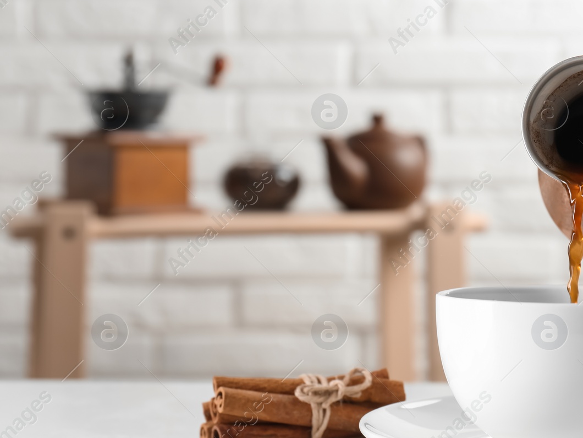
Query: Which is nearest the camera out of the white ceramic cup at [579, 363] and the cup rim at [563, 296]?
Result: The white ceramic cup.
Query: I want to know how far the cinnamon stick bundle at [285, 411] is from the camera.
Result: 53.3 cm.
